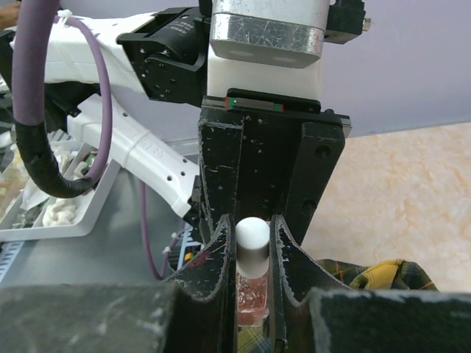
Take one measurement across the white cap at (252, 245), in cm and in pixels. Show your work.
Physical size: about 2.7 cm
Endpoints: (252, 217), (252, 278)
Size in pixels = 278 - 217 = 61 px
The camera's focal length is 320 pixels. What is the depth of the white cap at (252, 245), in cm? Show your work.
Distance = focal length * physical size / size in pixels = 320 * 2.7 / 61 = 14.2 cm
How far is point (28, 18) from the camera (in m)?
0.08
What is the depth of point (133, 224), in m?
0.62
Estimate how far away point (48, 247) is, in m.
0.62
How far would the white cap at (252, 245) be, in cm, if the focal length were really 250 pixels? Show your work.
Distance = focal length * physical size / size in pixels = 250 * 2.7 / 61 = 11.1 cm
